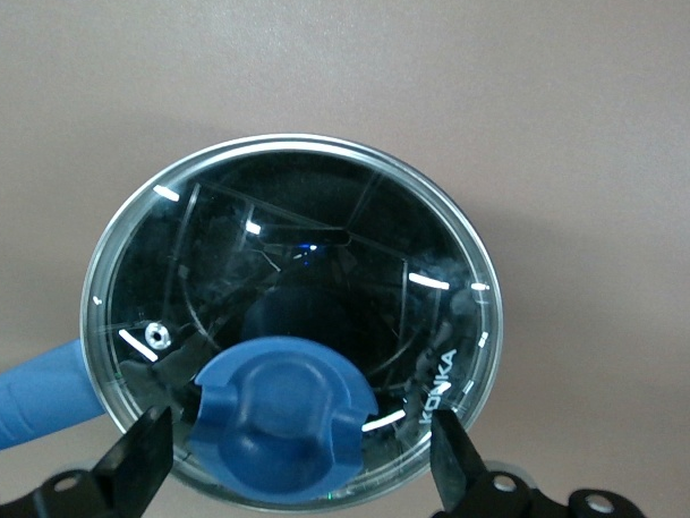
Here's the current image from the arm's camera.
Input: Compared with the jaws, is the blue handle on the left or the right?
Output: left
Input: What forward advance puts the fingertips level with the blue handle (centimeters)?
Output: 2.5 cm
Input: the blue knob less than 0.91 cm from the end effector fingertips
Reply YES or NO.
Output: NO
